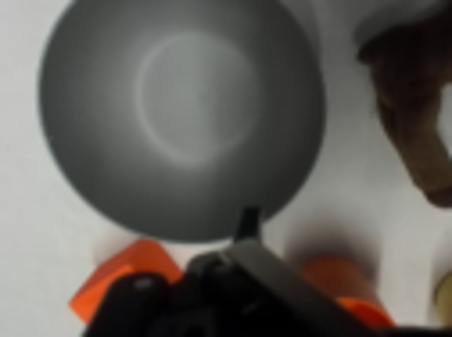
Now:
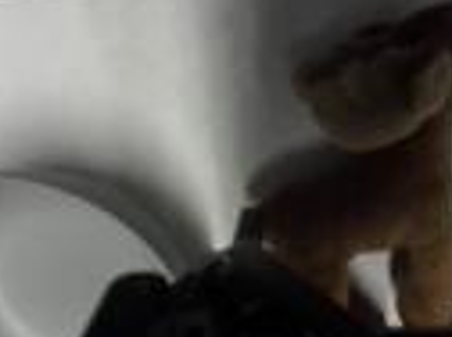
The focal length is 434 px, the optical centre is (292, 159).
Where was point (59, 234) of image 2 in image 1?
[195, 54]
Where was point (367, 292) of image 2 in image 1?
[436, 138]
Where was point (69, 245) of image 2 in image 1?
[202, 65]
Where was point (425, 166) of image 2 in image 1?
out of view
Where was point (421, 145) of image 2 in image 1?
out of view
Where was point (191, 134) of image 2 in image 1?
out of view
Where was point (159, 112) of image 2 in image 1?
out of view
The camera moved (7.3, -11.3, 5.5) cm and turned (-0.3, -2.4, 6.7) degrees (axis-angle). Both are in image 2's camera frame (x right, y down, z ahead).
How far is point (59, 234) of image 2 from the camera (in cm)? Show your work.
Match in image 1: (195, 54)
Lens distortion: small
Corrected for the turn = (195, 54) rotated by (0.3, 2.4, -6.7) degrees = (202, 63)
Shift in y = 63 − 234 = -171 px
Pixels from centre = 63 − 159 = -96 px
Depth = (focal length × move down − pixels from centre × move ahead) ÷ shift = (434 × (-11.3) − (-96) × 5.5) ÷ (-171) = (-4904.2 − (-528)) ÷ (-171) = -4376.2 ÷ (-171) = 25.6 cm
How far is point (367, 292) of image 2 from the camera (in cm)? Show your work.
Match in image 1: (436, 138)
Lens distortion: small
Corrected for the turn = (436, 138) rotated by (0.3, 2.4, -6.7) degrees = (453, 117)
Shift in y = 117 − 292 = -175 px
Pixels from centre = 117 − 159 = -42 px
Depth = (focal length × move down − pixels from centre × move ahead) ÷ shift = (434 × (-11.3) − (-42) × 5.5) ÷ (-175) = (-4904.2 − (-231)) ÷ (-175) = -4673.2 ÷ (-175) = 26.7 cm
